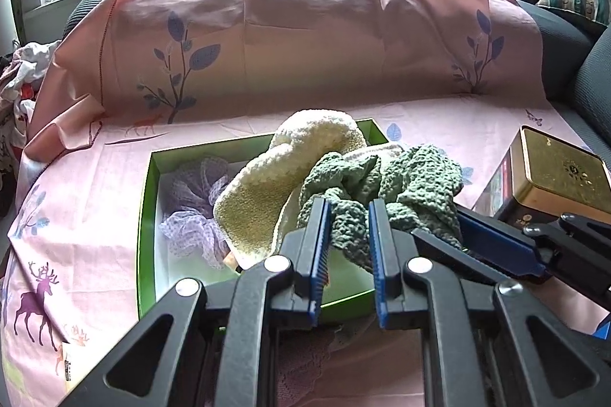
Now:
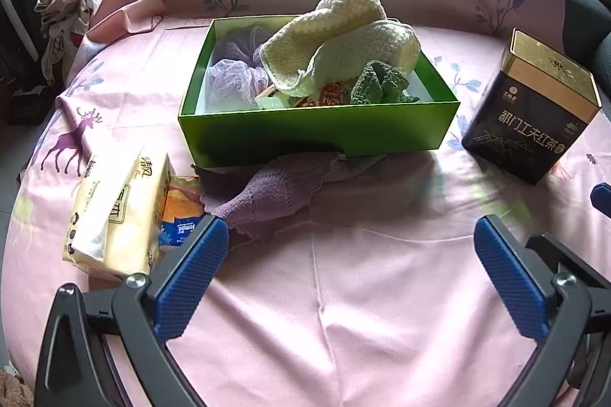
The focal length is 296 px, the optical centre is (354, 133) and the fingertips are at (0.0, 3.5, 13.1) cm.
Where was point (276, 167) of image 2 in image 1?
[270, 374]
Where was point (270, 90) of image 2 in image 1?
[235, 262]
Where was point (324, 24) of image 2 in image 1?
[287, 168]
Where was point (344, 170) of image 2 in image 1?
[342, 340]
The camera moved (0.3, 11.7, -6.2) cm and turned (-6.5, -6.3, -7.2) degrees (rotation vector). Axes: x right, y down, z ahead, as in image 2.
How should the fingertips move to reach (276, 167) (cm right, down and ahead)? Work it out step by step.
In image 1: (270, 374)
Lens distortion: too large to triangulate
Estimated depth ≈ 24.4 cm
Right of the camera ≈ -6.6 cm
Down from the camera ≈ 2.9 cm
Offset = (right, down, depth) − fingertips = (-6.6, 2.9, 24.4) − (0.0, 3.5, 13.1) = (-6.6, -0.6, 11.3) cm
Would the fingertips close on that exact spot? no
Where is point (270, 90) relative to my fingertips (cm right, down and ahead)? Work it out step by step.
In image 1: (235, 262)
Lens distortion: too large to triangulate
Estimated depth ≈ 31.3 cm
Right of the camera ≈ -9.2 cm
Down from the camera ≈ -4.8 cm
Offset = (right, down, depth) − fingertips = (-9.2, -4.8, 31.3) − (0.0, 3.5, 13.1) = (-9.2, -8.3, 18.2) cm
Would the fingertips close on that exact spot? no
